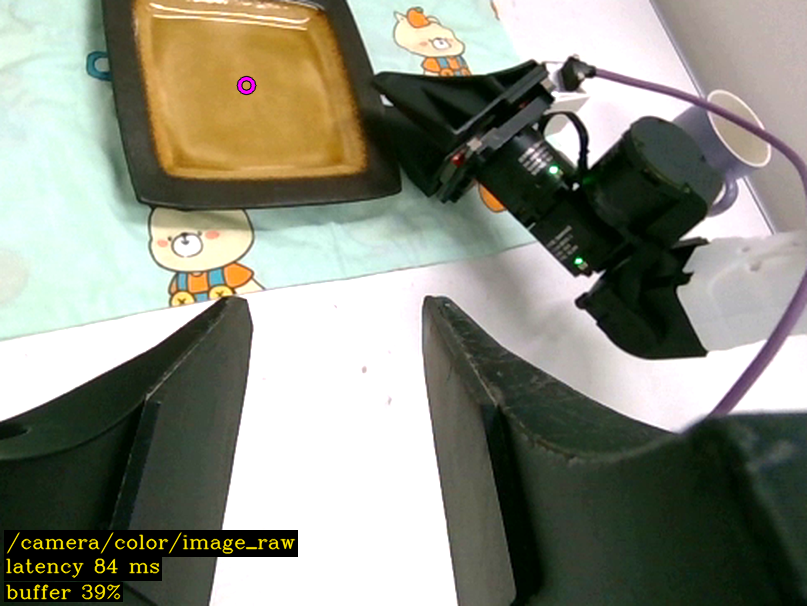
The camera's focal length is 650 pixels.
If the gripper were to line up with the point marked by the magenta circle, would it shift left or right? Left.
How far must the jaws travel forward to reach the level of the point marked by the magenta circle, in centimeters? 30.3 cm.
